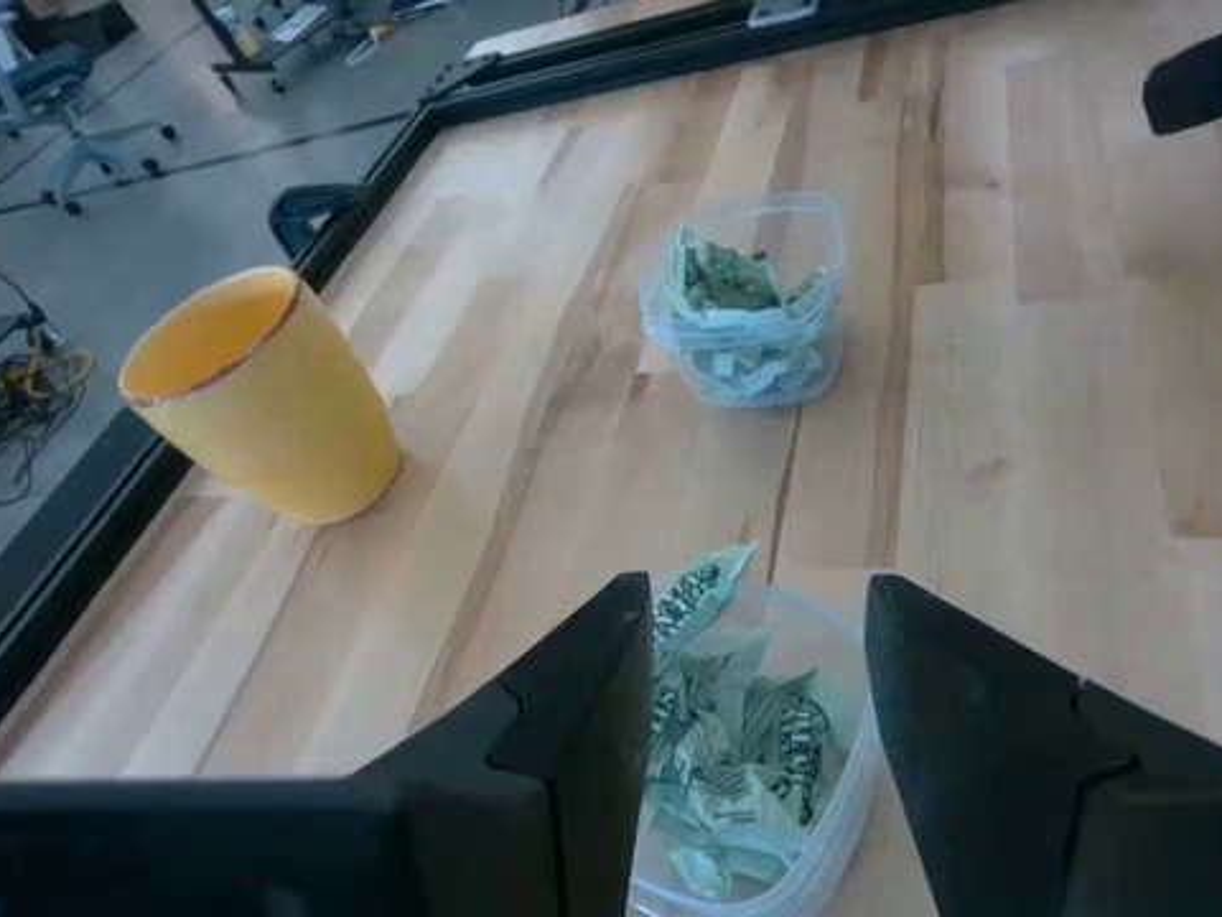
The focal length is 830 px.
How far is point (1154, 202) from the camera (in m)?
0.37
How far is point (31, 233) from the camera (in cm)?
367.8
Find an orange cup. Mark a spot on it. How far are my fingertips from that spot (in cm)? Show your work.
Where the fingertips would meet: at (763, 610), depth ≈ 11.0 cm
Orange cup: at (260, 393), depth ≈ 33.1 cm
Forward = object depth - fingertip depth = 33.1 - 11.0 = 22.1 cm
Right of the fingertips ≈ -18.2 cm
Down from the fingertips ≈ -4.8 cm
Distance = √(forward² + right² + down²) = √(22.1² + (-18.2)² + (-4.8)²) = 29.0 cm
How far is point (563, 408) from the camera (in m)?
0.40
